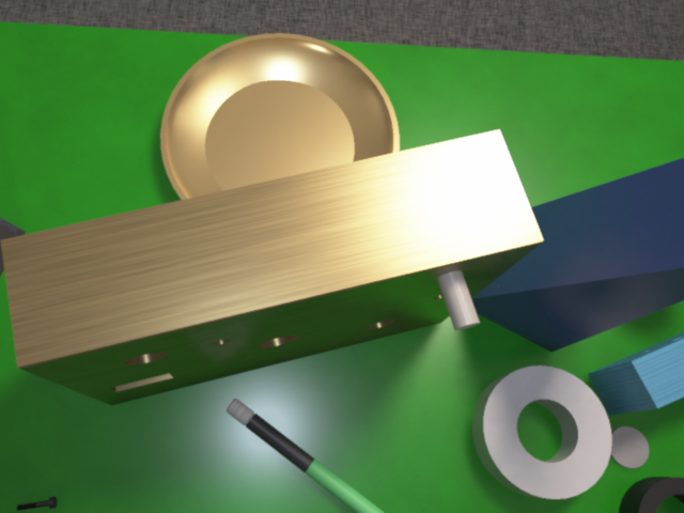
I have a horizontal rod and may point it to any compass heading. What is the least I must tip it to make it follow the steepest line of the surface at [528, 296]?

about 90°

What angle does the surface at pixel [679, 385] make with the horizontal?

about 0°

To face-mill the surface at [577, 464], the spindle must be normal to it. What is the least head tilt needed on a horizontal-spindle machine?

about 90°

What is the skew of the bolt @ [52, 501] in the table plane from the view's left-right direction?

about 10°

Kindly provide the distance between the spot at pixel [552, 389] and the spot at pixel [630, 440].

about 5.6 cm

